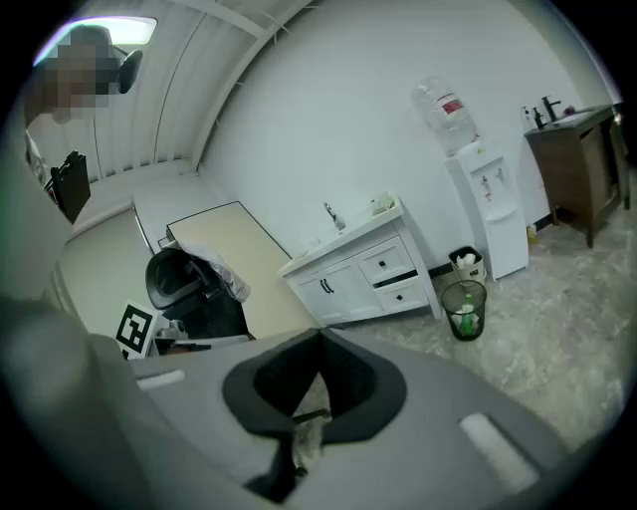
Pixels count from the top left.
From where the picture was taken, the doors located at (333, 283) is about 103.4 cm away.
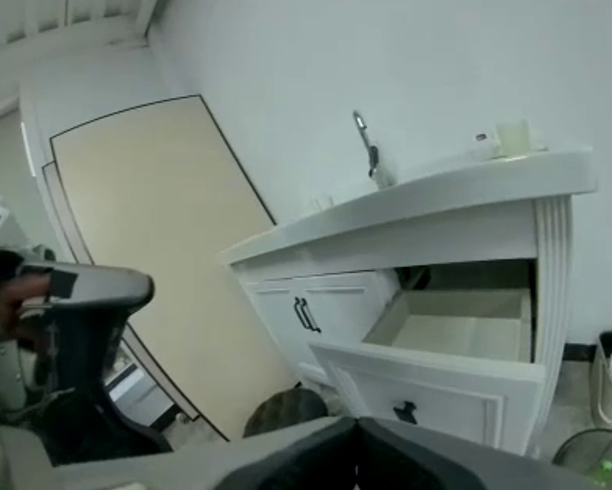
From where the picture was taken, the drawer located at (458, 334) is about 34.3 cm away.
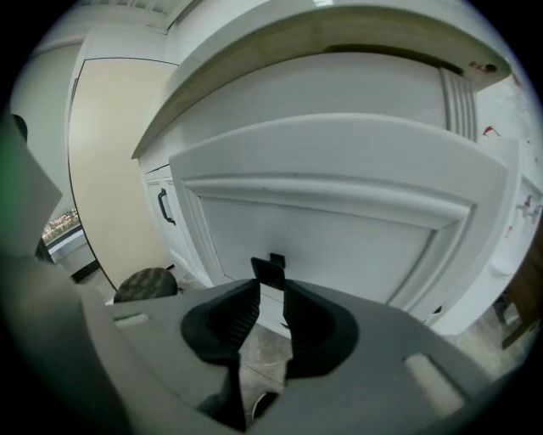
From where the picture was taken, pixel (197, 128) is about 16.9 cm away.
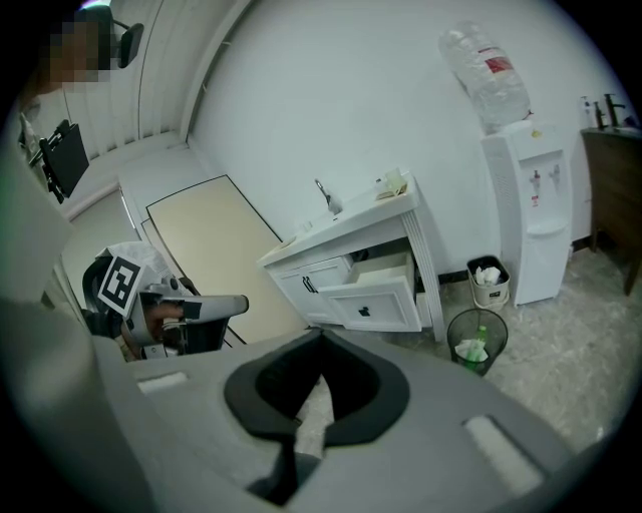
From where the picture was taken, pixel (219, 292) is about 105.5 cm away.
